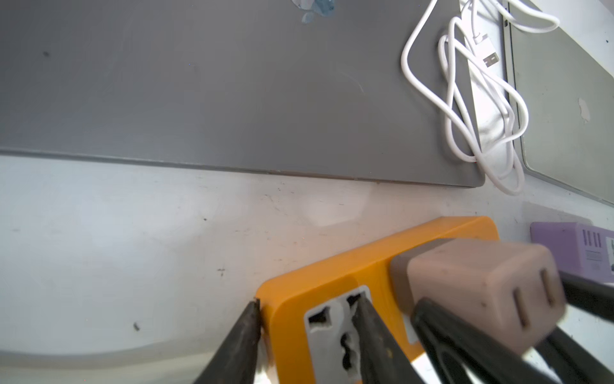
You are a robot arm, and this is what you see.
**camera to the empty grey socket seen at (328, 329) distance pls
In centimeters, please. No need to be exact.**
9 centimeters.

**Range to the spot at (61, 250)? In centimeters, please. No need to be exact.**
8 centimeters.

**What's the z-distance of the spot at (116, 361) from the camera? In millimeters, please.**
86 millimeters.

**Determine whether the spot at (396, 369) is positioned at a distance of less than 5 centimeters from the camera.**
No.

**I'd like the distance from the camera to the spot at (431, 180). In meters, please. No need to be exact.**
0.15 meters.

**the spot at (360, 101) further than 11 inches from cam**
No.

